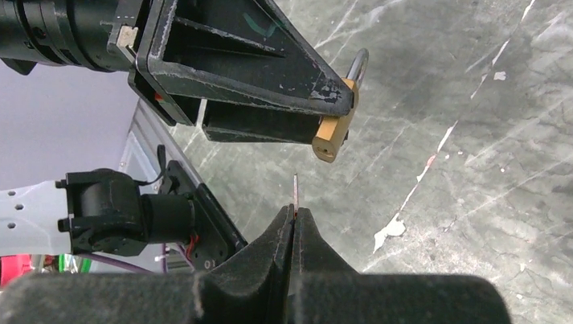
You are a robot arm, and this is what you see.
- deeper object, the point at (160,288) vs the point at (532,277): the point at (532,277)
- deeper object, the point at (247,34) vs the point at (310,299): the point at (247,34)
- deeper object, the point at (243,88) vs the point at (546,59): the point at (546,59)
